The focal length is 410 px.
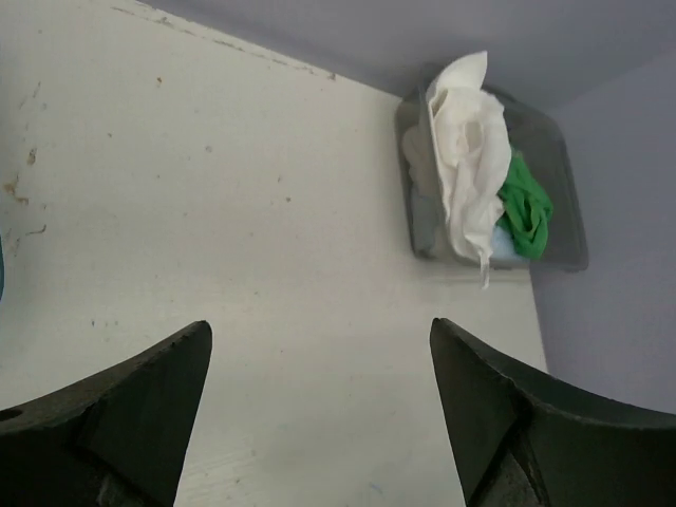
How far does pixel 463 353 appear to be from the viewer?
11.2 cm

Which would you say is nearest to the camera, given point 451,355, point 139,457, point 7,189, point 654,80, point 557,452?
point 557,452

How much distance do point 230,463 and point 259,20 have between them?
1.683 feet

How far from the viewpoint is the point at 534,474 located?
73mm

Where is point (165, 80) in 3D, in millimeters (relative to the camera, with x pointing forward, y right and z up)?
(448, -197, 193)

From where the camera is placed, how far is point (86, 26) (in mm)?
409

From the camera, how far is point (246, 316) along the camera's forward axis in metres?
0.445

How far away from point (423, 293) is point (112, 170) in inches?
16.94

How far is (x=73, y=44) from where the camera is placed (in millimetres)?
399

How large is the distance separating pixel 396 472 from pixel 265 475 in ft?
0.601

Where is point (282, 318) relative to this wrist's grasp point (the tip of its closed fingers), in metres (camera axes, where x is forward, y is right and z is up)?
(0.321, -0.063, -0.045)

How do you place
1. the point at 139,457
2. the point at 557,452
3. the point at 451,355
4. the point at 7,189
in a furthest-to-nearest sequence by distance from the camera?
the point at 7,189 → the point at 451,355 → the point at 139,457 → the point at 557,452

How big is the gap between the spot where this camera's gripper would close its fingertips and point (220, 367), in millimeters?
305

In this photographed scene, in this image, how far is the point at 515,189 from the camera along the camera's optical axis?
2.413 feet

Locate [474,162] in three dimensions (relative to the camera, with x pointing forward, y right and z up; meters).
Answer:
(0.578, 0.183, 0.133)

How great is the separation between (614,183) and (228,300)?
0.726m

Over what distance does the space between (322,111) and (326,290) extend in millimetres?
256

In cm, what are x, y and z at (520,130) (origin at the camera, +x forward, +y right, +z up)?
(81.5, 34.9, 25.2)

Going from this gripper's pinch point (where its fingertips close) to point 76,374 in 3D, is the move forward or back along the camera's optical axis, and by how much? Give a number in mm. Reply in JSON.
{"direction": "forward", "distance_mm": 195}

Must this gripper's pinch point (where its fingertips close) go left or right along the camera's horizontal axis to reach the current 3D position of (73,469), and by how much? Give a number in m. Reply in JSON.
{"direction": "left", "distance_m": 0.039}

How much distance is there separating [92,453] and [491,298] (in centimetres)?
71.3

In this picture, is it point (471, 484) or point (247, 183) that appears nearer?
point (471, 484)

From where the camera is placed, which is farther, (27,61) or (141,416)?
(27,61)

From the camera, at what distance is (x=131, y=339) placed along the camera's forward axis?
37.4 cm

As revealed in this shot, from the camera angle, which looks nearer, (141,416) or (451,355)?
(141,416)

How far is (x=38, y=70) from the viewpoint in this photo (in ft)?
1.234

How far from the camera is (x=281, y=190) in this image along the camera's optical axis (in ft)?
1.666
